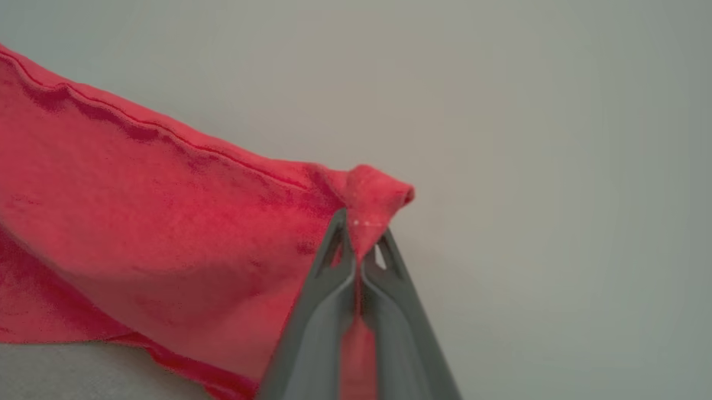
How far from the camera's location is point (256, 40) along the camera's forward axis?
306 mm

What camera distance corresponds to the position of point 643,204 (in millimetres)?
249

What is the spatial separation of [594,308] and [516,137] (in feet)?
0.497

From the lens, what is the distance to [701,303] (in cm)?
26.3

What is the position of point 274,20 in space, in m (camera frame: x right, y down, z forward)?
(-0.065, -0.143, 0.291)

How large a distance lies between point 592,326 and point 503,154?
0.160m

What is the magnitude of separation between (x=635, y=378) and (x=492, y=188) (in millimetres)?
199

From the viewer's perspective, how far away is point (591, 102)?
234 millimetres

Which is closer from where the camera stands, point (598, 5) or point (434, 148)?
point (598, 5)

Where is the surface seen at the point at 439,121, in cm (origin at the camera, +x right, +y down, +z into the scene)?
(6.1, -5.7, 27.6)

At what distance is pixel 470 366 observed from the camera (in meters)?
0.370

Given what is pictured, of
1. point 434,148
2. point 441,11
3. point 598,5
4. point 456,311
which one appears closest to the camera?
point 598,5

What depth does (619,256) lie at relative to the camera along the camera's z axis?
10.67 inches

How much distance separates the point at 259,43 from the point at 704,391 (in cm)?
44.8

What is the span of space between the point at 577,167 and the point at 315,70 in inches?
8.00

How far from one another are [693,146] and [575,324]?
158 mm

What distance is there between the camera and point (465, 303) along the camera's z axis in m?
0.341

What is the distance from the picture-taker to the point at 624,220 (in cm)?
25.8

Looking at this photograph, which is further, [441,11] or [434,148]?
[434,148]

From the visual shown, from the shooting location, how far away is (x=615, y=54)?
21.8cm

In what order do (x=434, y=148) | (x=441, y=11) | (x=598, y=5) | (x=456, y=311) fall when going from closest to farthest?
1. (x=598, y=5)
2. (x=441, y=11)
3. (x=434, y=148)
4. (x=456, y=311)

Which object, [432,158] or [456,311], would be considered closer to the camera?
[432,158]

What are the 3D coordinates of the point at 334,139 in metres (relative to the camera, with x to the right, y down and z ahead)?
(-0.018, -0.052, 0.317)
